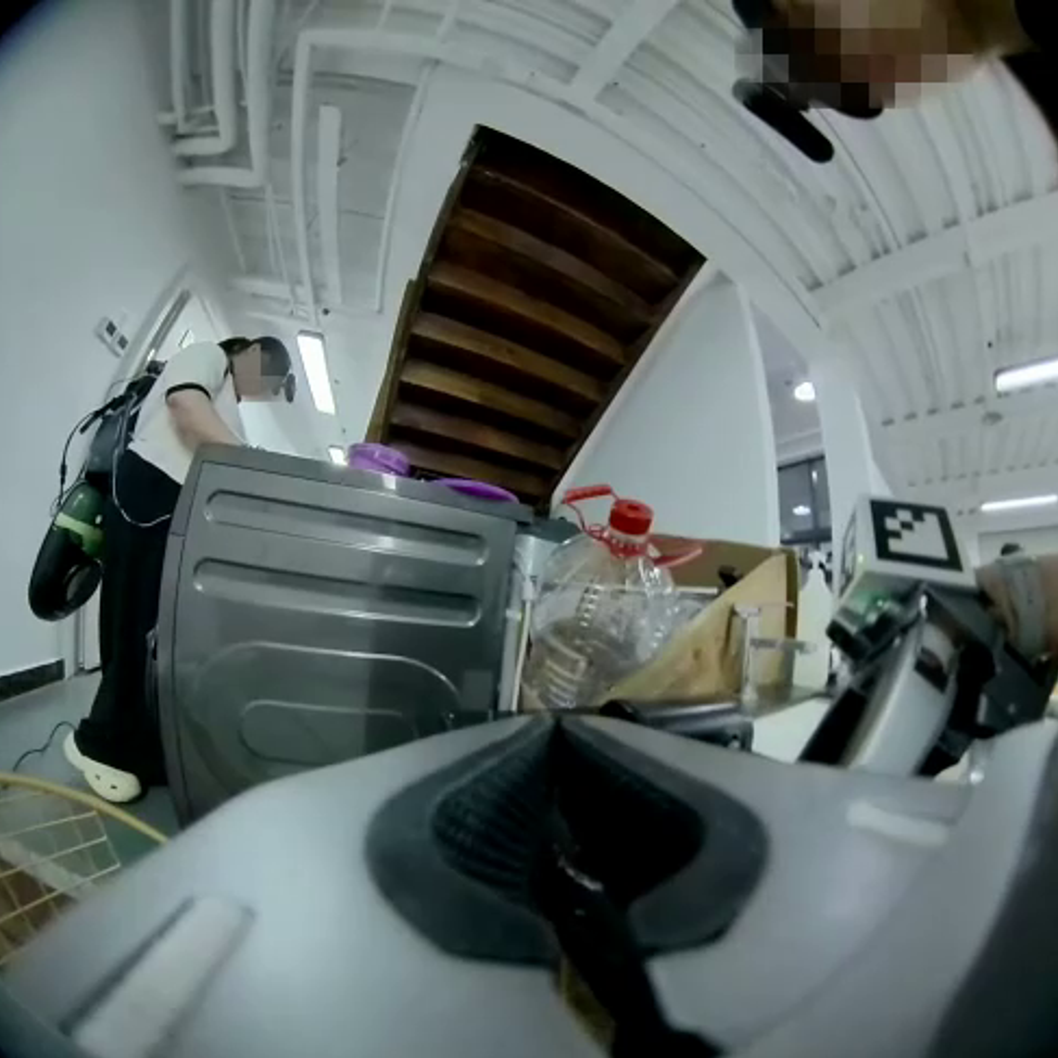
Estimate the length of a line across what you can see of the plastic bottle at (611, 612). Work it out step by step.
Actual span ≈ 21.6 cm
Edge pixels: (540, 588), (669, 633)
Apparent span = √((669 − 540)² + (633 − 588)²) = 137 px
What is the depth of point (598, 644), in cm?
48.5
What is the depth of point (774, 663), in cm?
61.9
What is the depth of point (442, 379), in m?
1.63
